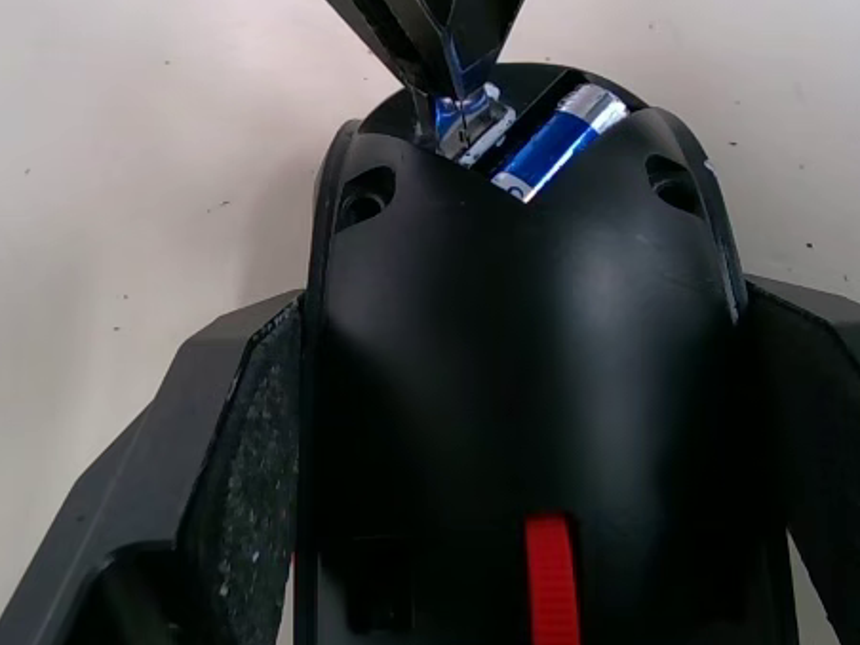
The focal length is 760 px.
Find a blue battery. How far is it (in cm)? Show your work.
Location: (588, 109)
Endpoints: (502, 188), (609, 93)
Size in pixels = √((609 - 502)² + (188 - 93)²) = 143 px
True size ≈ 2.0 cm
Depth = focal length · true size / size in pixels = 760 · 2.0 / 143 = 10.6 cm
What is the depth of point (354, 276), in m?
0.092
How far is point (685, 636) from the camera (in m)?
0.074
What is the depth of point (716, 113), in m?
0.141
